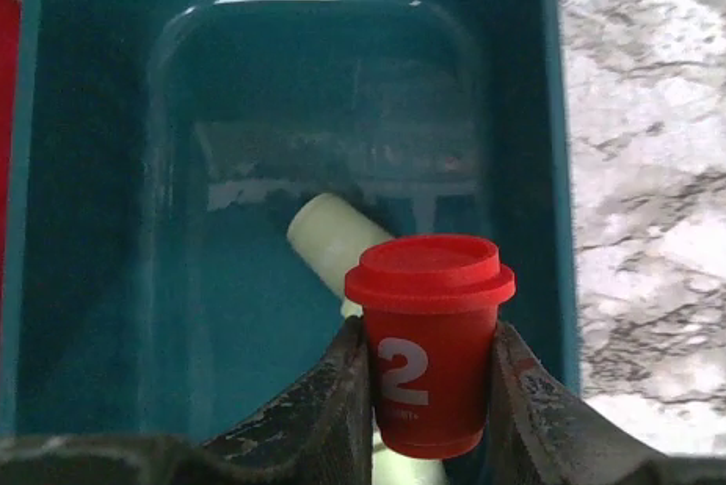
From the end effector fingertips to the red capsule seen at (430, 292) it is 3.4 cm.
